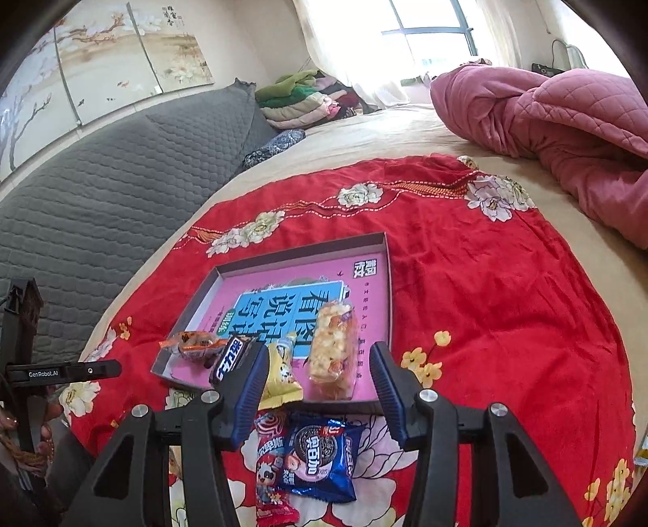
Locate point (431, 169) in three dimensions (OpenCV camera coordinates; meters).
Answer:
(0.217, -0.224, 0.417)

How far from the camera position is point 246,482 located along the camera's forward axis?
6.57 inches

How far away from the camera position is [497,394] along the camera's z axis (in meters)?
0.15

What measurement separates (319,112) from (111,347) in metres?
1.86

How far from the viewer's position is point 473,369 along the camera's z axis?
177mm

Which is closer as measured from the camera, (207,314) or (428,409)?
(428,409)

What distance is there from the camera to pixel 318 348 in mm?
200

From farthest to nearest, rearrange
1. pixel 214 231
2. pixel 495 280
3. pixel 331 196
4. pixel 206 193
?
pixel 206 193 → pixel 214 231 → pixel 331 196 → pixel 495 280

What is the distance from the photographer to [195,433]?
5.7cm

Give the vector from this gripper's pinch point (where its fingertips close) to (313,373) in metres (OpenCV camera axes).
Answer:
(-0.007, 0.033, 0.053)

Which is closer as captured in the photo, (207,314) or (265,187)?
(207,314)

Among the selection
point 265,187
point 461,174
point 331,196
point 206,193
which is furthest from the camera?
point 206,193

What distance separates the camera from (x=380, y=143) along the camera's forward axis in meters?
0.75

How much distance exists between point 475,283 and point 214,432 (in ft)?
0.91

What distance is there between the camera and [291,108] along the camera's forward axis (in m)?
1.53

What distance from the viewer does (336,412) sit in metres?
0.19

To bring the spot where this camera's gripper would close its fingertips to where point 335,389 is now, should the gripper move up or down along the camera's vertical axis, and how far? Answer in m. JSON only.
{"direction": "down", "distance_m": 0.045}

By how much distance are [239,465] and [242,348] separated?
0.439 feet

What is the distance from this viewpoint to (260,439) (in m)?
0.18

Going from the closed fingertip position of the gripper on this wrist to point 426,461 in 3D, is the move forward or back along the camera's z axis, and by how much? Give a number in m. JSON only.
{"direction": "back", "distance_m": 0.080}

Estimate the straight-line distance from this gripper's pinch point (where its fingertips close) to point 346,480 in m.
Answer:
0.10

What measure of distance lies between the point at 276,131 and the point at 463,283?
6.251ft

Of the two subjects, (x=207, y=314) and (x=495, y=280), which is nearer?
(x=495, y=280)

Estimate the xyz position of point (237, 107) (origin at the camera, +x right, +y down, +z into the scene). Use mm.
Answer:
(-558, -1178, 1286)

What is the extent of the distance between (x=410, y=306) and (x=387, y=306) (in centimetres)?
2.5

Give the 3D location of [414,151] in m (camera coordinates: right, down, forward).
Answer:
(0.270, -0.386, 0.613)

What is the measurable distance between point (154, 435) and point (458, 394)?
202 millimetres
